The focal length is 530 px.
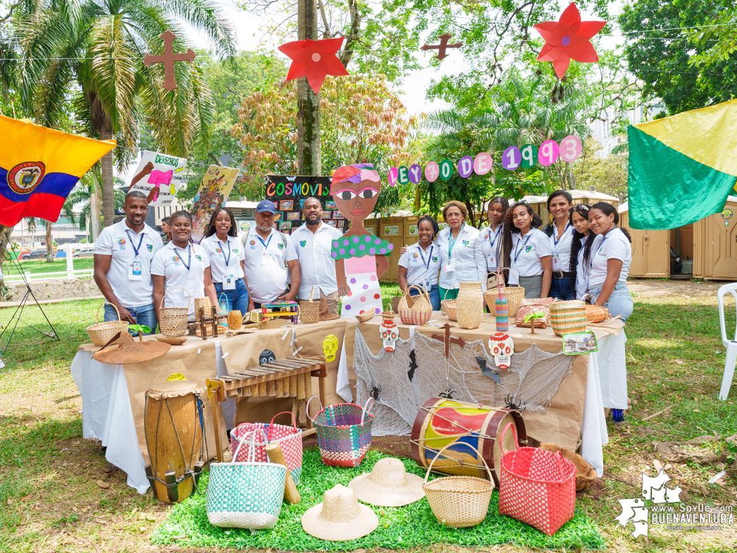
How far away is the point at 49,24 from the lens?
35.2 ft

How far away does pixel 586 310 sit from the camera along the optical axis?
360cm

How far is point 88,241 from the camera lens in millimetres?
54138

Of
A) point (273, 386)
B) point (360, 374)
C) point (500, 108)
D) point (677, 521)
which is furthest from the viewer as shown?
point (500, 108)

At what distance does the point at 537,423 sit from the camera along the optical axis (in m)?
3.41

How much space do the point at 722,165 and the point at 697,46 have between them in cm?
1094

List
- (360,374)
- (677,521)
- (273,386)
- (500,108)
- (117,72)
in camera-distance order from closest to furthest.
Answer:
(677,521)
(273,386)
(360,374)
(117,72)
(500,108)

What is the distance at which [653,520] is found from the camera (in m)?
2.80

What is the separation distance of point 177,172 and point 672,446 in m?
6.06

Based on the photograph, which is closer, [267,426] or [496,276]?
[267,426]

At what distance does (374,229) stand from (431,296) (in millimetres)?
10500

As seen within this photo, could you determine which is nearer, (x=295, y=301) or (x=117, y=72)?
(x=295, y=301)

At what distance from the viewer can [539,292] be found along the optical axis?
15.3 feet

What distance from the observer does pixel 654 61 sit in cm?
1564

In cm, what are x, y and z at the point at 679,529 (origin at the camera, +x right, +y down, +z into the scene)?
(158, 129, 272)

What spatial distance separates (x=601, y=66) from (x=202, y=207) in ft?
65.1

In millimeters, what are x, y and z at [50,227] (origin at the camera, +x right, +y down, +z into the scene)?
(-22436, -3430, 36315)

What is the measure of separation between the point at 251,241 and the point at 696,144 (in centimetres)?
366

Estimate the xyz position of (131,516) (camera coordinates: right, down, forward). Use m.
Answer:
(-1.34, 1.36, 2.94)

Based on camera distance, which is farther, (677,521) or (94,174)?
(94,174)

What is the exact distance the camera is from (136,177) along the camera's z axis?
637 cm

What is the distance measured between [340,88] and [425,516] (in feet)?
39.3

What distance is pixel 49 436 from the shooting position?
13.7 feet
